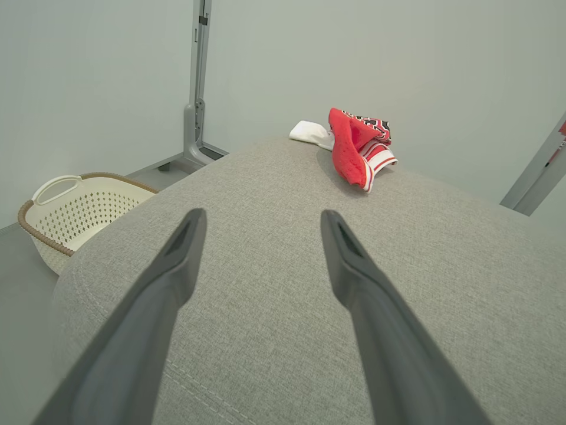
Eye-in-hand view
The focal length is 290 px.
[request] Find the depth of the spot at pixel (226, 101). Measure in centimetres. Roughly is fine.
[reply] approx. 96 cm
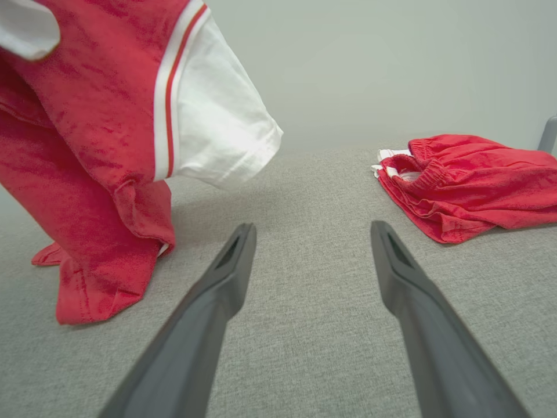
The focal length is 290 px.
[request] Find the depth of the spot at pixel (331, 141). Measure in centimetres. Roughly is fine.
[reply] approx. 74 cm
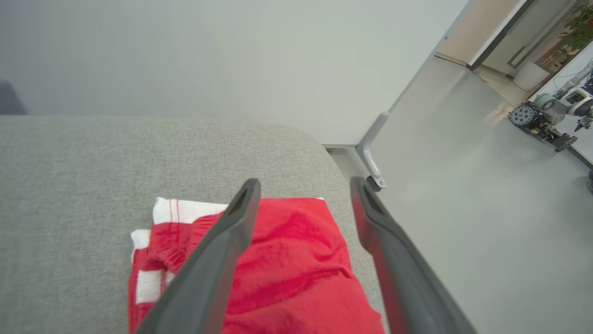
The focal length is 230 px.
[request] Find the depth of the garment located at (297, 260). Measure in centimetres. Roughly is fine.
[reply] approx. 16 cm
